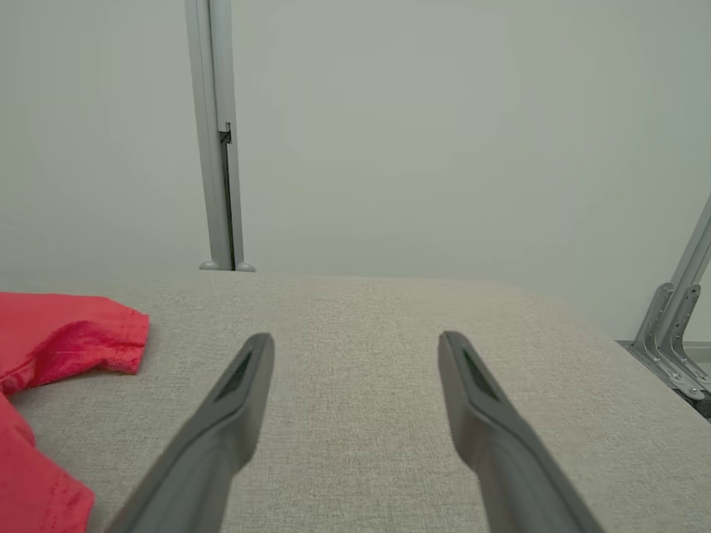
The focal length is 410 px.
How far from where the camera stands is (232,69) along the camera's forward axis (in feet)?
2.345

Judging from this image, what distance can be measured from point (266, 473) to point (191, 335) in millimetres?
159

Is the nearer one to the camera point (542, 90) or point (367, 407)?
point (367, 407)

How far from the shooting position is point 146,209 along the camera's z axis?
0.789 metres

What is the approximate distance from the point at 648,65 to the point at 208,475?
0.968 metres

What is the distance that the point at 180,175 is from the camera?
771 mm

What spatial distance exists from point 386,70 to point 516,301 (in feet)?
1.539

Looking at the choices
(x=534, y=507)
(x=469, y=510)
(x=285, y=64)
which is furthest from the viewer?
(x=285, y=64)

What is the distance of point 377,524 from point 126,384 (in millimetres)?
193

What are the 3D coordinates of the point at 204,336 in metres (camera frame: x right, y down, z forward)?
(-0.128, 0.059, 0.340)

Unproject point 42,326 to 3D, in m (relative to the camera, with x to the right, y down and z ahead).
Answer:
(-0.219, 0.041, 0.275)

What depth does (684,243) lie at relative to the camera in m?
0.904

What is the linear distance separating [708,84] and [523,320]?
2.308ft

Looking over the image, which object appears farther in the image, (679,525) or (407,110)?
(407,110)

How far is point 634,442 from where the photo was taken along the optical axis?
27.7 centimetres

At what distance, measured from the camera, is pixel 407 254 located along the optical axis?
34.14 inches

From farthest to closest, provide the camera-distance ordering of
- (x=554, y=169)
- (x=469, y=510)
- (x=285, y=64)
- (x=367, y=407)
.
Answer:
1. (x=554, y=169)
2. (x=285, y=64)
3. (x=367, y=407)
4. (x=469, y=510)

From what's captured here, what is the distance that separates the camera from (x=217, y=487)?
66 mm

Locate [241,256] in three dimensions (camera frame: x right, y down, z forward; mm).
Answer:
(-236, -18, 846)

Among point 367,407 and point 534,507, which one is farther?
point 367,407

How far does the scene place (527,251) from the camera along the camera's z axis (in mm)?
884

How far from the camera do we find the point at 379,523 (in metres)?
0.201

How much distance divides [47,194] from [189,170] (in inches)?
10.89
